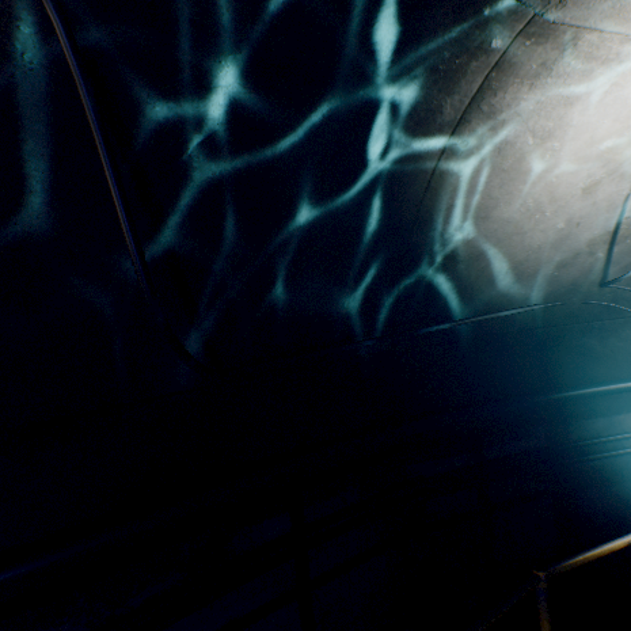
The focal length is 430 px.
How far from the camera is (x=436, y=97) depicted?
85.5 inches

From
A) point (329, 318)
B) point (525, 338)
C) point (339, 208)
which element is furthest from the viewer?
point (525, 338)

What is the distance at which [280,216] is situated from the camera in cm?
235

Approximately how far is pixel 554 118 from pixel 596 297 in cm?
201

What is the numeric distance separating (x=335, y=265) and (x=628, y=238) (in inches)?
107

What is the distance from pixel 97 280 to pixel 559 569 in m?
2.64

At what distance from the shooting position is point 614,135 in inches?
112

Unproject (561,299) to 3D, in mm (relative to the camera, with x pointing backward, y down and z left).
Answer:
(-3859, -160, -2175)

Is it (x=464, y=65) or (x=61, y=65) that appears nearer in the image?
(x=61, y=65)

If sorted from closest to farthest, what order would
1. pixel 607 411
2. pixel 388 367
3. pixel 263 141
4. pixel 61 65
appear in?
pixel 61 65, pixel 263 141, pixel 388 367, pixel 607 411

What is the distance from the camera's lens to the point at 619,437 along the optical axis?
4.12m

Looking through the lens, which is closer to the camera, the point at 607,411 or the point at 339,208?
the point at 339,208

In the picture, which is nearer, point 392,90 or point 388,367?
point 392,90

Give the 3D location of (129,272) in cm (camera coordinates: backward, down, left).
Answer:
(-204, -21, 88)

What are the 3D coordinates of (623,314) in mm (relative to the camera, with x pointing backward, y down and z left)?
(-4038, -29, -2846)

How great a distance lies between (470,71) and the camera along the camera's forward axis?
2088 millimetres

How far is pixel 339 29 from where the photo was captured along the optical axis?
164 cm

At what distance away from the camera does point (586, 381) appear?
409cm

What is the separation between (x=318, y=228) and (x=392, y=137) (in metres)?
0.65

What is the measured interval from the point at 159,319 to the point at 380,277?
70.1 inches

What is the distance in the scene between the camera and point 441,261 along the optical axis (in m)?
3.25

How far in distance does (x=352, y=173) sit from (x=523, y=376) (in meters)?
2.62

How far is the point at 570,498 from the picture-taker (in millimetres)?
4115
